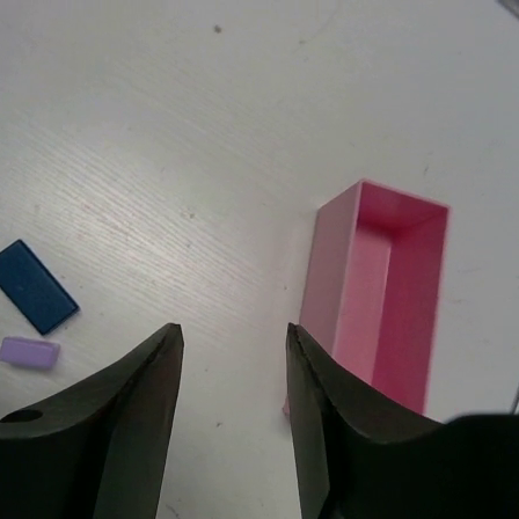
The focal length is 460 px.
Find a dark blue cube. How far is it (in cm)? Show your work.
Pixel: (16, 271)
Edges: (1, 253), (61, 322)
Size in the image = √((61 - 1)² + (322 - 253)²) = 91 px
Actual size ≈ 5.9 cm
Distance = focal length · actual size / size in the image = 460 · 5.9 / 91 = 29.8 cm
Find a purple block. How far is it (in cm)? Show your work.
Pixel: (22, 352)
Edges: (0, 349), (57, 357)
Size in the image = √((57 - 0)² + (357 - 349)²) = 58 px
Actual size ≈ 3.3 cm
Distance = focal length · actual size / size in the image = 460 · 3.3 / 58 = 26.2 cm
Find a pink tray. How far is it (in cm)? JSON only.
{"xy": [370, 306], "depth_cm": 37.4}
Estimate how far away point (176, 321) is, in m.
0.333
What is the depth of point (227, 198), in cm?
35.4
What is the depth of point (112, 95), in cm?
33.8
